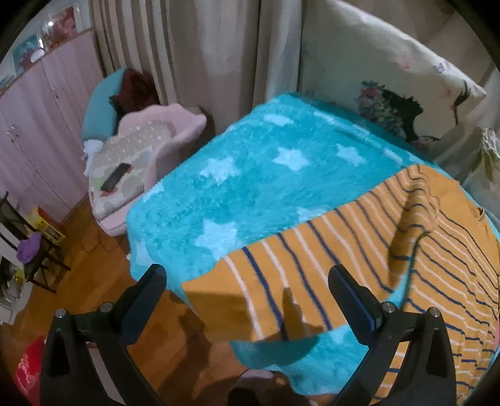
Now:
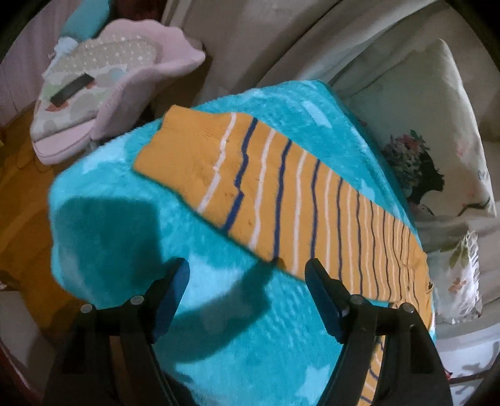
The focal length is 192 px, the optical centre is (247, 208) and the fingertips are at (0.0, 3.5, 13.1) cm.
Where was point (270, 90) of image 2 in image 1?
[240, 121]
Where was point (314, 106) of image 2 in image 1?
[274, 115]
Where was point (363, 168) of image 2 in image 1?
[337, 136]
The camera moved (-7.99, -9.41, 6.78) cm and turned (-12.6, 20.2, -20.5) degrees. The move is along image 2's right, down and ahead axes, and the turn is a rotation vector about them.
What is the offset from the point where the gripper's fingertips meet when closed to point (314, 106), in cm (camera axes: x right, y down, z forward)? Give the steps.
In image 1: (274, 115)
Lens distortion: large, but it has little effect on this depth
With the camera's turn undone = (274, 115) rotated by (12.6, -20.2, 20.5) degrees = (249, 64)
Disparity in x = 249 - 314 = -65 px
Pixels from centre = 249 - 247 = 2 px
Depth = (focal length * move right - pixels from centre * move ahead) / disparity = (192 * (-7.99) - 2 * 6.78) / (-65) = (-1534.08 - 13.56) / (-65) = -1547.64 / (-65) = 23.8 cm
Right of the camera: about 9.7 cm
Down from the camera: about -14.9 cm
From the fingertips = (right, down, depth) - fingertips = (9.7, -14.9, 23.8) - (0.0, 3.5, 13.1) = (9.7, -18.4, 10.7) cm
Would closing now pinch that exact spot? no
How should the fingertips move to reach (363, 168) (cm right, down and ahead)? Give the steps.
In image 1: (337, 136)
Lens distortion: large, but it has little effect on this depth
With the camera's turn undone = (337, 136) rotated by (12.6, -20.2, 20.5) degrees = (294, 121)
Disparity in x = 294 - 363 = -69 px
Pixels from centre = 294 - 247 = 47 px
Depth = (focal length * move right - pixels from centre * move ahead) / disparity = (192 * (-7.99) - 47 * 6.78) / (-69) = (-1534.08 - 318.66) / (-69) = -1852.74 / (-69) = 26.9 cm
Right of the camera: about 19.0 cm
Down from the camera: about -6.6 cm
From the fingertips = (right, down, depth) - fingertips = (19.0, -6.6, 26.9) - (0.0, 3.5, 13.1) = (19.0, -10.1, 13.8) cm
Would closing now pinch that exact spot? no
